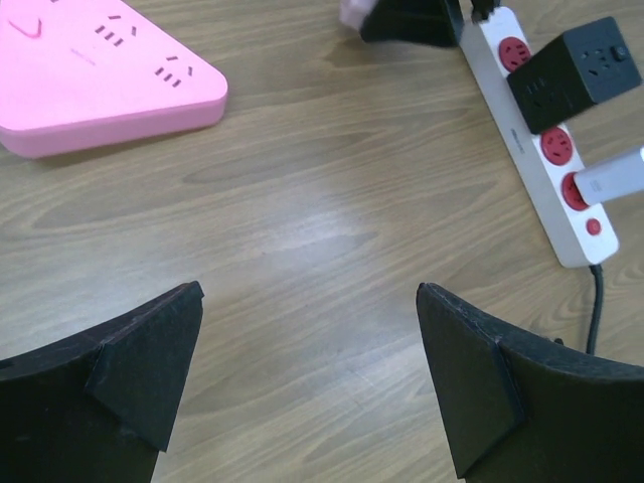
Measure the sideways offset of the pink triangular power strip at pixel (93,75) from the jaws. 131 mm to the left
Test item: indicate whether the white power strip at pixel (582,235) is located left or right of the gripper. right
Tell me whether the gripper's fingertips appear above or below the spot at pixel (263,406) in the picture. above
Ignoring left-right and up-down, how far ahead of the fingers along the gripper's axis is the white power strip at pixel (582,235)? 143 mm
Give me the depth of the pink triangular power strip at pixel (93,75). 231 mm
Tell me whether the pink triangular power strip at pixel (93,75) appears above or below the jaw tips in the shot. above
